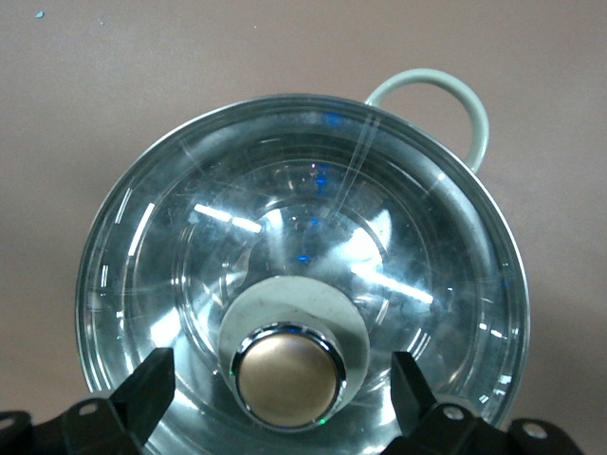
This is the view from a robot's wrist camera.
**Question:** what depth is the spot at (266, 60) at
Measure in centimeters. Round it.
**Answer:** 31

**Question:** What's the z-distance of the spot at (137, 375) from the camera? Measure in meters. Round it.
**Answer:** 0.12

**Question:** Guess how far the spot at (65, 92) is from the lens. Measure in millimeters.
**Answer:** 323

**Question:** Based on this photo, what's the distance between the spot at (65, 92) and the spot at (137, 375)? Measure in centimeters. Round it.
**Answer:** 31

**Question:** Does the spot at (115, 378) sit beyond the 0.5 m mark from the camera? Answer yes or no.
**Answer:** no

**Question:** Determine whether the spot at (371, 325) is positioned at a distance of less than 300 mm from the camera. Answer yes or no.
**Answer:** yes

